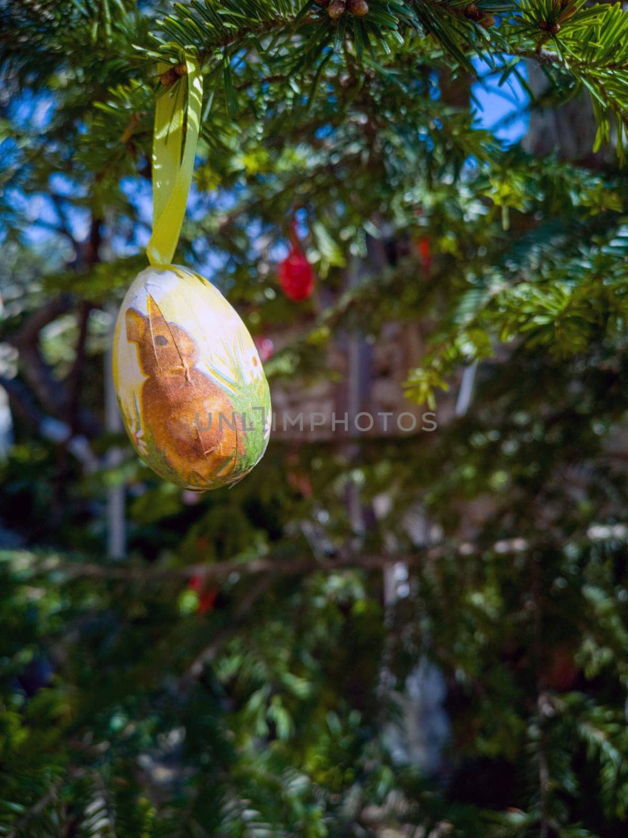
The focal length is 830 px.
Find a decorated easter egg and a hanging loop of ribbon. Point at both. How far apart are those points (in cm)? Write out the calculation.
Decorated easter egg: pixel (188, 381), depth: about 22.9 cm
Hanging loop of ribbon: pixel (173, 160), depth: about 22.8 cm
Difference across the image: about 6.1 cm
Depth difference = 22.9 - 22.8 = 0.1 cm
Straight-line distance = sqrt(difference across the image^2 + depth difference^2) = sqrt(6.1^2 + 0.1^2) = 6.1 cm
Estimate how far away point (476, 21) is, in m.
0.22
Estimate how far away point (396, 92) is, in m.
0.27
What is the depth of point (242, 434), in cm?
23.4
